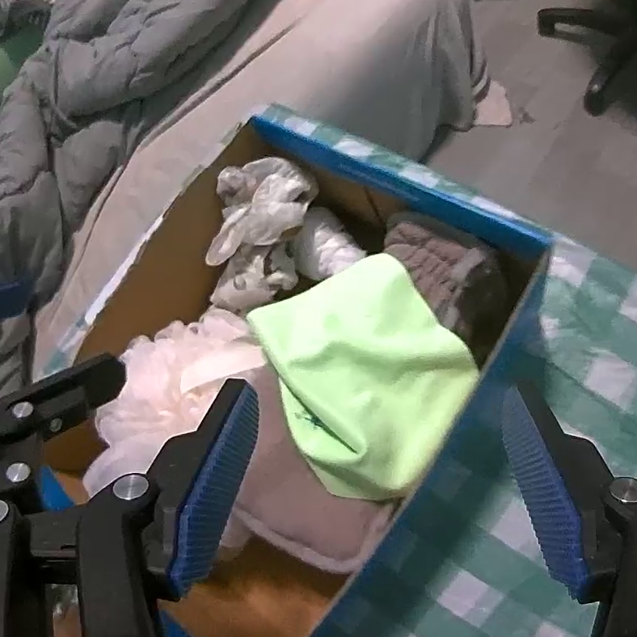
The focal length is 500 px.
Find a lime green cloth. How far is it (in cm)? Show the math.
Pixel: (376, 384)
Edge pixels: (287, 421), (460, 341)
Apparent size = √((460 - 287)² + (421 - 341)²) = 191 px
Real size ≈ 10.0 cm
Depth = focal length × real size / apparent size = 500 × 10.0 / 191 = 26.2 cm
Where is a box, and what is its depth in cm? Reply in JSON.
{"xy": [241, 625], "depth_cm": 26.6}
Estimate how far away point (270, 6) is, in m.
0.984
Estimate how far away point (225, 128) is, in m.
0.858
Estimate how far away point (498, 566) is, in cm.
28.0
